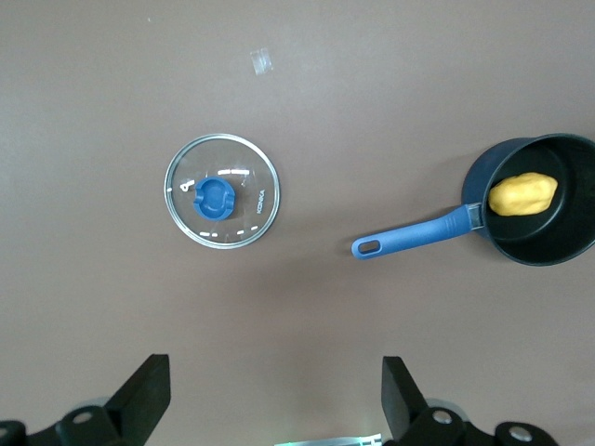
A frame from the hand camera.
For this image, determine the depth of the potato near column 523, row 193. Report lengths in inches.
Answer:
19.5 inches.
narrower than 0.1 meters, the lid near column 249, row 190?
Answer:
No.
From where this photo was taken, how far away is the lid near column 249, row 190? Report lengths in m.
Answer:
0.538 meters.
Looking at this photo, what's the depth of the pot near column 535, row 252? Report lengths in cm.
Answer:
50.9 centimeters.
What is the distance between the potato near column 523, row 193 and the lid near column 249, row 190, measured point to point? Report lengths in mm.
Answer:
388 millimeters.
